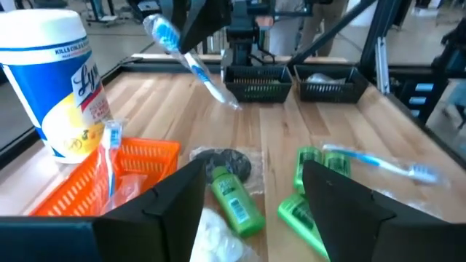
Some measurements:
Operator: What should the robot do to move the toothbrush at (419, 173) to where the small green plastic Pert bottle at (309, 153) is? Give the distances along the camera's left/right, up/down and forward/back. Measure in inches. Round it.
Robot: 6 inches to the left, 1 inch up, 1 inch forward
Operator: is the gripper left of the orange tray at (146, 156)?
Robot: No
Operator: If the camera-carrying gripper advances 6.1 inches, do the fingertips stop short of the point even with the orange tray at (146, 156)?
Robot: Yes
